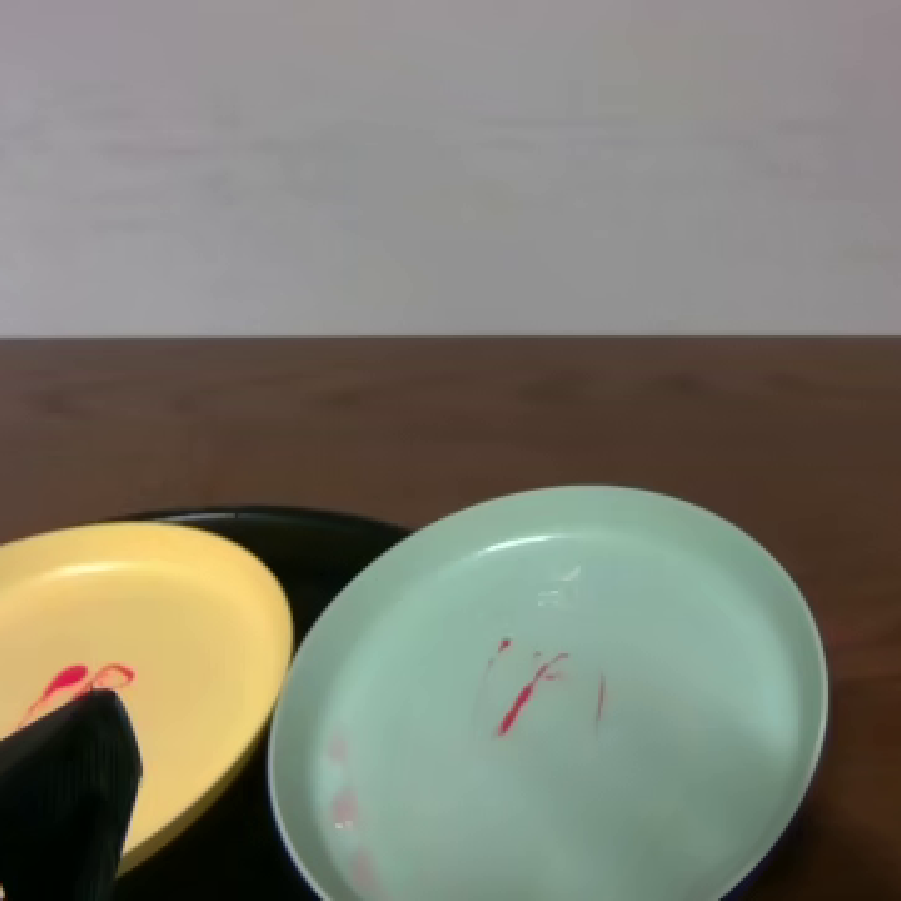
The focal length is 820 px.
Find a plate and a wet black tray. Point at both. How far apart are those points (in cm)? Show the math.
Plate: at (554, 712), depth ≈ 27.7 cm
Wet black tray: at (226, 862), depth ≈ 25.3 cm
Difference across the image ≈ 11.1 cm
Depth difference = 27.7 − 25.3 = 2.4 cm
Total distance = √(difference across the image² + depth difference²) = √(11.1² + 2.4²) = 11.4 cm
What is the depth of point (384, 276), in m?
0.60
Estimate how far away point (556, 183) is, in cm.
56.1
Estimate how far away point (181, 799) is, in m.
0.26
